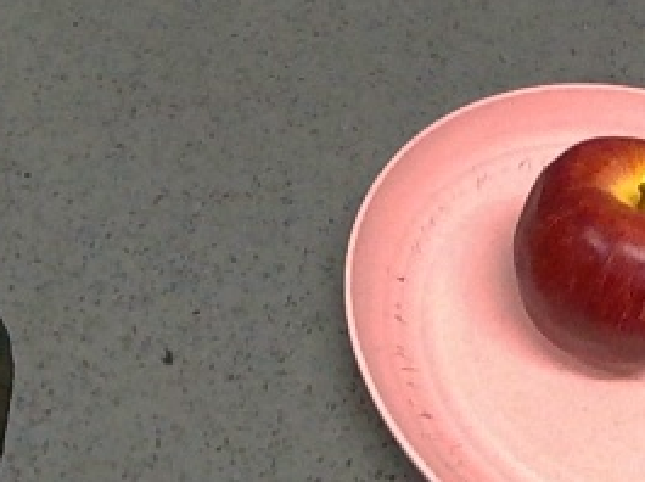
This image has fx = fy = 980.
Would you say the spot at (334, 451) or the spot at (64, 66) is farther from the camera? Answer: the spot at (64, 66)
Would you say the spot at (42, 23) or the spot at (103, 398) is farther from the camera? Answer: the spot at (42, 23)
Would you say the spot at (539, 152) or the spot at (638, 422) is farther from the camera? Answer: the spot at (539, 152)
Camera distance of the spot at (264, 176)? Report lengths in mm. Answer: About 431 mm.
The spot at (539, 152) is how far from the spot at (103, 398)? Report lengths in mm. Answer: Around 210 mm, point to point.
